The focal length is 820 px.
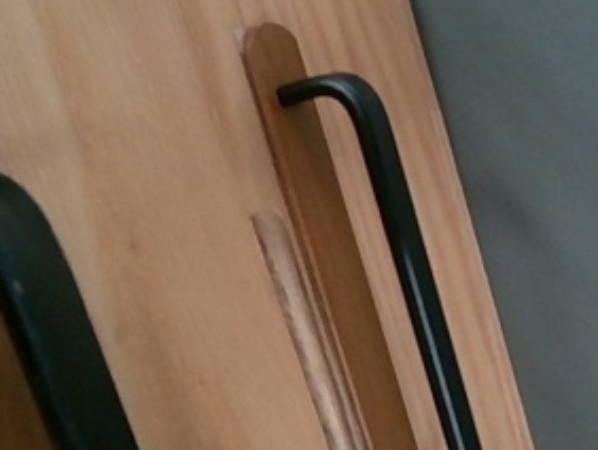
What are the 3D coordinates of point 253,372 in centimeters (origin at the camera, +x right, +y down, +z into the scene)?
(-1.3, 4.3, 24.1)

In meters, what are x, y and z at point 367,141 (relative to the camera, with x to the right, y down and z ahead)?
(0.023, -0.027, 0.270)

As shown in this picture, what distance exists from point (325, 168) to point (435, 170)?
0.338 feet

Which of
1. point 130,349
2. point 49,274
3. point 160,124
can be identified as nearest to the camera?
point 49,274

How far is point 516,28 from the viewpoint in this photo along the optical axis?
36.3 cm

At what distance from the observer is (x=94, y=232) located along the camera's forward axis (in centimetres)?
20.1

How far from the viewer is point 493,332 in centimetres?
39.9

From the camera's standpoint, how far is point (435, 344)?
0.273 metres

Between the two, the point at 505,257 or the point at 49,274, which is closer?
the point at 49,274

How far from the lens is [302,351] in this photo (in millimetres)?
265

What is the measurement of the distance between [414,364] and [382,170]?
0.278 ft

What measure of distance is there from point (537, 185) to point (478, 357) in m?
0.086

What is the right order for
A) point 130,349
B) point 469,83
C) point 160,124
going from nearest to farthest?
1. point 130,349
2. point 160,124
3. point 469,83

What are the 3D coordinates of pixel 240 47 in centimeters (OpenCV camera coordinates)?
(-1.8, -5.7, 26.6)

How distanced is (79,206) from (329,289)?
0.349 feet

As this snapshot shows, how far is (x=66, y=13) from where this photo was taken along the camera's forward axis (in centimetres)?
20.8

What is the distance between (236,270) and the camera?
9.57 inches

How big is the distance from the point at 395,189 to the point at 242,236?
55 millimetres

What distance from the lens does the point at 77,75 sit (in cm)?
20.7

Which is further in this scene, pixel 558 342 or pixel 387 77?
pixel 558 342

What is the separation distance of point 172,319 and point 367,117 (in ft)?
0.318

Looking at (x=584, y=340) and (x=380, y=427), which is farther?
(x=584, y=340)

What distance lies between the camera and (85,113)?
0.676 feet
